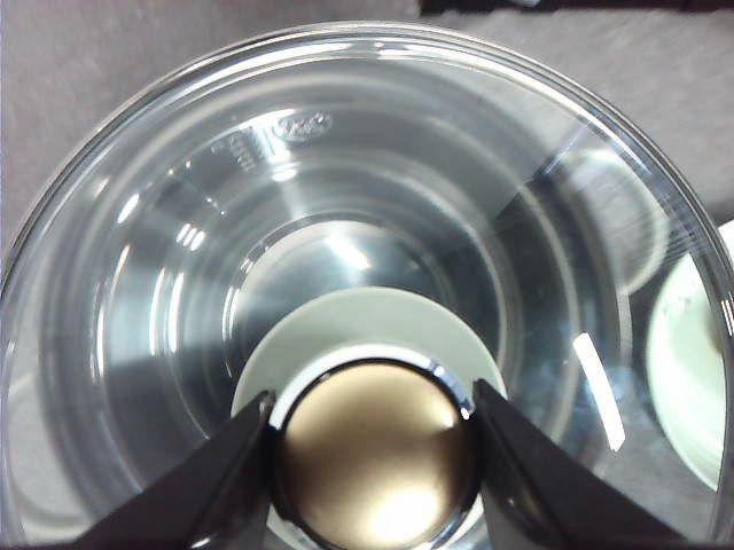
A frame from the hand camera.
Input: How far into the scene is the surface at (51,261), counting from the camera? Give it in centimetres. A rough figure will do.
Output: 17cm
Input: Please compute the straight-line distance between the surface at (356,26) and the surface at (586,259). Give it in centimetres. A rough figure will do.
Output: 13cm
Input: Where along the depth axis is the surface at (479,190), counting from the camera? Give it in centimetres. A rough figure will do.
Output: 25cm
Input: So how far away from us is the surface at (86,313) in this picture? Give it in centimetres. A rough figure will do.
Output: 19cm
Input: Depth of the surface at (586,259) from the viewer? Give it in centimetres. A rough figure will do.
Output: 22cm
Input: How far apart, point to point, are the surface at (479,190) and the surface at (110,283)? Give it in centimetres. A rough figure will do.
Output: 16cm
